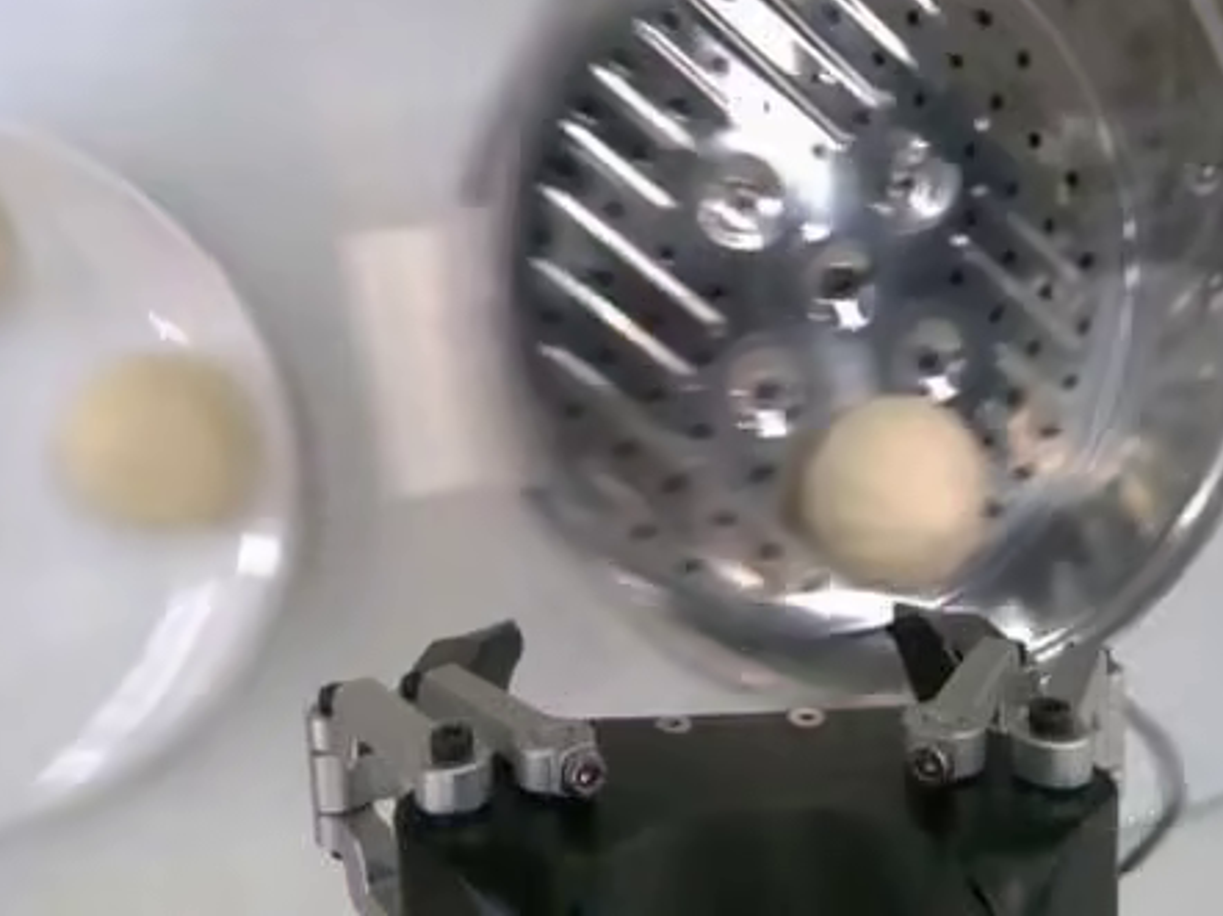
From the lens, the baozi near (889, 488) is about 13.5 inches away.
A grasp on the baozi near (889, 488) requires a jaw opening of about 2.9 inches.
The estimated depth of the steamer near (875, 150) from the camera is 14.4 inches.
